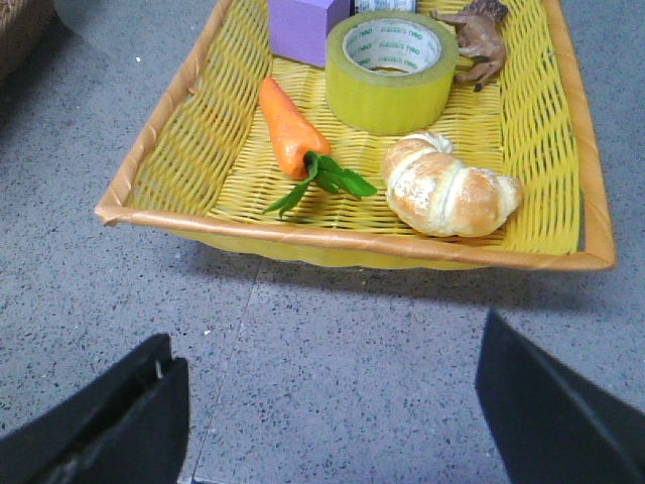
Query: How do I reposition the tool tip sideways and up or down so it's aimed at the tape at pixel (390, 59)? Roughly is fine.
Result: right: 0.06m, up: 0.06m
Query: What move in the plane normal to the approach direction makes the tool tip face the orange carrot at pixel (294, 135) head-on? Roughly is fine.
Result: left: 0.02m, up: 0.01m
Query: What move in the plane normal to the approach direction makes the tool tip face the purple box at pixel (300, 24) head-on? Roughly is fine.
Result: left: 0.02m, up: 0.09m
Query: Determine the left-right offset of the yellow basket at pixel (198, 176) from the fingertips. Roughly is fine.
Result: left: 0.09m
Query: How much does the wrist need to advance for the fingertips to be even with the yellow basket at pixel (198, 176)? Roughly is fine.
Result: 0.25m
